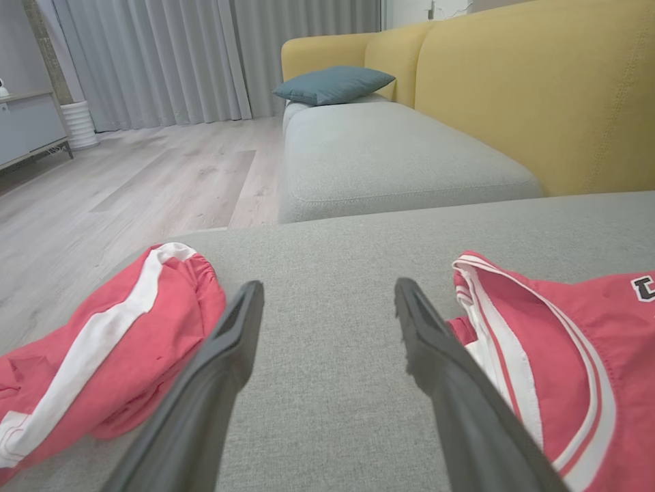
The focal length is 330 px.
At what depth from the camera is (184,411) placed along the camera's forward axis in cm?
6.2

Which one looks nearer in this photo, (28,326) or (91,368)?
(91,368)

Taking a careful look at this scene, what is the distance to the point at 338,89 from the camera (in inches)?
63.57

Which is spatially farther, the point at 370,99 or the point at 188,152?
the point at 188,152

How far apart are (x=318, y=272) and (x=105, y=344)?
0.668 feet

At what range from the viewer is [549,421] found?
187mm

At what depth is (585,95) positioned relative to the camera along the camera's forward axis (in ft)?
2.04

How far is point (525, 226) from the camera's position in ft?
1.37

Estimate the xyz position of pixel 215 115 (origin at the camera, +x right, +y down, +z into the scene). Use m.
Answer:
(-1.177, -1.372, 3.540)

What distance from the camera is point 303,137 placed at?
1.06m

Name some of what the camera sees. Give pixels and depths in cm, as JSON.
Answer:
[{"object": "jersey", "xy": [606, 369], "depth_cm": 20.1}, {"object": "striped garment", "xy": [95, 361], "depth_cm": 21.6}, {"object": "teal pillow", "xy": [331, 83], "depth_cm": 164.2}]

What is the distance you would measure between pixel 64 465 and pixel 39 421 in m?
0.06

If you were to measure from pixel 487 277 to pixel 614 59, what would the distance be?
59.6 cm

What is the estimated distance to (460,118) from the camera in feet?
3.69

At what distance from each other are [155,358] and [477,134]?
1058 mm

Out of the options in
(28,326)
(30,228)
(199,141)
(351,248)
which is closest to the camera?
(351,248)

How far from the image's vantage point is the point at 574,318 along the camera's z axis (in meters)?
0.23

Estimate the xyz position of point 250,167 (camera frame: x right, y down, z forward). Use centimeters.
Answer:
(-46.5, -46.9, 202.7)
